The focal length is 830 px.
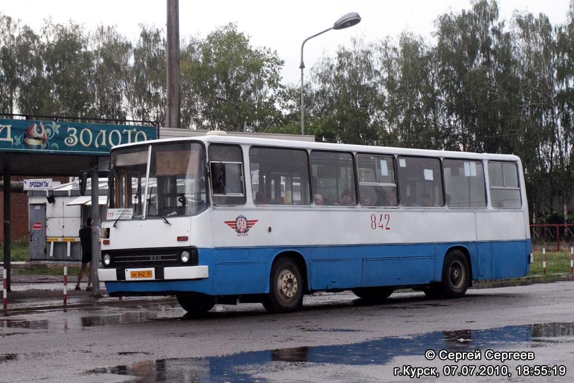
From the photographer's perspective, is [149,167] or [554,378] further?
[149,167]

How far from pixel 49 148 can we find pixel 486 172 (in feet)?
32.6

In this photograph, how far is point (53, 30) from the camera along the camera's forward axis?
72.2 metres

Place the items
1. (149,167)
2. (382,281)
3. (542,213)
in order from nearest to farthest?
(149,167) → (382,281) → (542,213)

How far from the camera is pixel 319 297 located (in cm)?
2083

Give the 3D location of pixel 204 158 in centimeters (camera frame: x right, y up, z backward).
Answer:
(-138, 54, -1386)

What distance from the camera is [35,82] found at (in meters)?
69.4

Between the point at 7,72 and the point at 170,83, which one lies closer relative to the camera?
the point at 170,83

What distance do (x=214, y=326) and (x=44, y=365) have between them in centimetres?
430

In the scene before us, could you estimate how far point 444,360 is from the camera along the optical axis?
8641mm

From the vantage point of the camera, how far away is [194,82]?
75.6 metres

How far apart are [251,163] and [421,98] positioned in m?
51.1

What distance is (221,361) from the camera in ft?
28.9

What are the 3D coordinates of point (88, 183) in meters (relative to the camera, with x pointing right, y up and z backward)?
(-8.20, 0.35, -34.31)

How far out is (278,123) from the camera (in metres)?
77.7

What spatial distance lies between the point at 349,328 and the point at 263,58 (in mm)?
66950

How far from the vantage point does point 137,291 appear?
1402cm

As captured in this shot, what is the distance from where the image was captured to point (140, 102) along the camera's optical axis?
233 feet

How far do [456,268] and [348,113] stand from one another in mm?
52844

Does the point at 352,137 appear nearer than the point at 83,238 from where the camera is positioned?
No

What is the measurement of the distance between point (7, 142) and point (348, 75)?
189 feet

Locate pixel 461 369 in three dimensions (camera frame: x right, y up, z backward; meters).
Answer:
(1.71, -1.75, -8.16)

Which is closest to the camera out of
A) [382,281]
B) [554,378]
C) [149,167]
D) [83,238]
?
[554,378]
